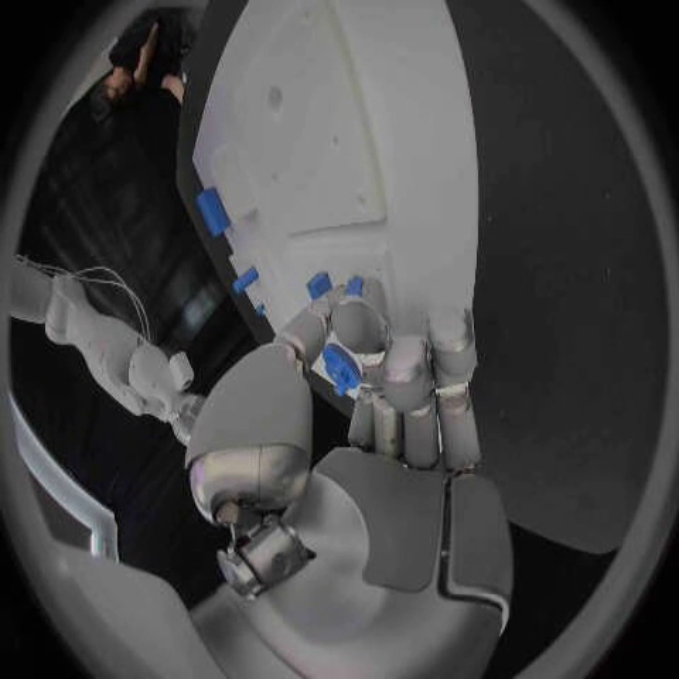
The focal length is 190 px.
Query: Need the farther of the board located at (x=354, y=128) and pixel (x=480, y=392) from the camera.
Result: pixel (x=480, y=392)
